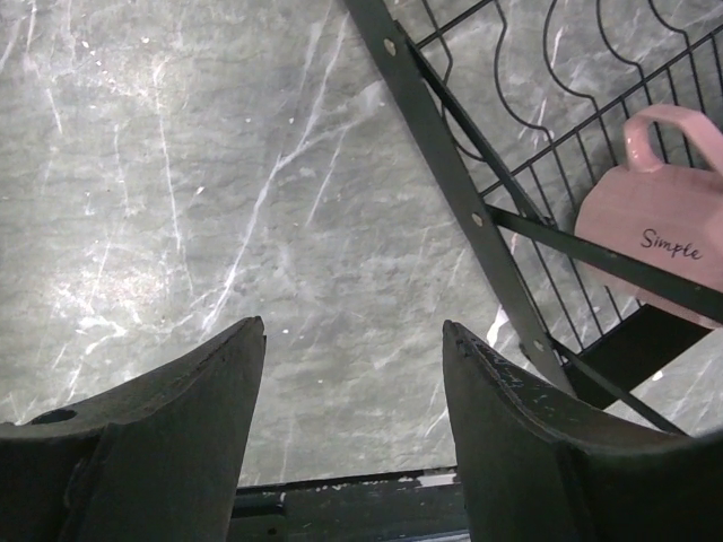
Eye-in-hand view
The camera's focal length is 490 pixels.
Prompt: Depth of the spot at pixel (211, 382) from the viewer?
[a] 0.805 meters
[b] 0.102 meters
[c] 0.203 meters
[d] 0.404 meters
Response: b

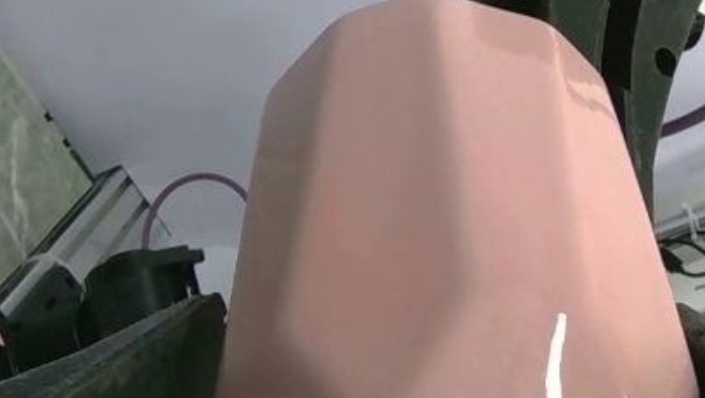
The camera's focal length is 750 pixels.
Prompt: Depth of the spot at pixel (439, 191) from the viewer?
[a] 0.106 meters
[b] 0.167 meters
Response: a

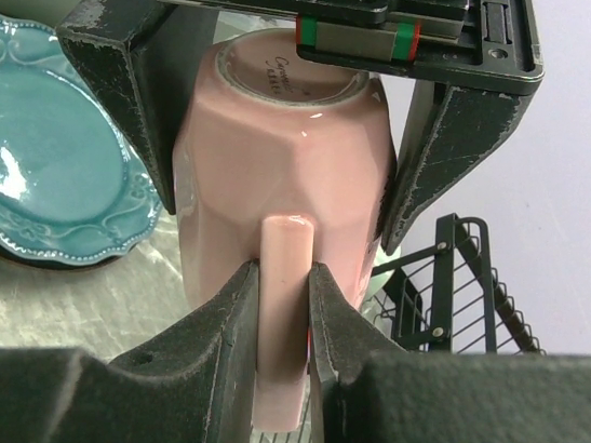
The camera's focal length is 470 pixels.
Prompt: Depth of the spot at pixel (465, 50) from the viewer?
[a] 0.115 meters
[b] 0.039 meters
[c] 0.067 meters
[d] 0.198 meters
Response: a

